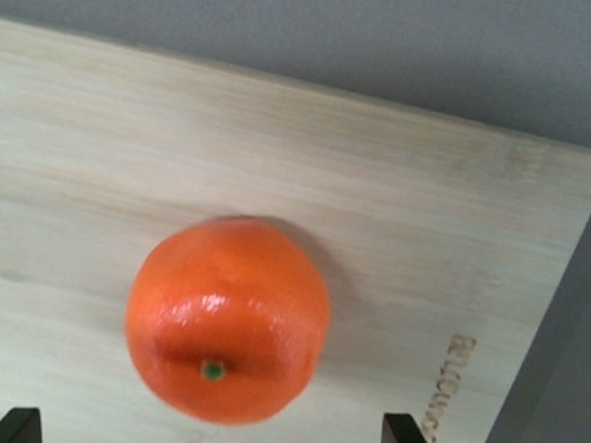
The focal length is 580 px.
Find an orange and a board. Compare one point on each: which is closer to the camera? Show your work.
Orange: pixel (227, 315), depth: about 18.9 cm
Board: pixel (215, 144), depth: about 22.5 cm
Depths: 18.9 < 22.5
Closer: orange
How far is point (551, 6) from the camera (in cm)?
20.5
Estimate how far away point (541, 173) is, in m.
0.21
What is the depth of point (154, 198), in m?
0.23
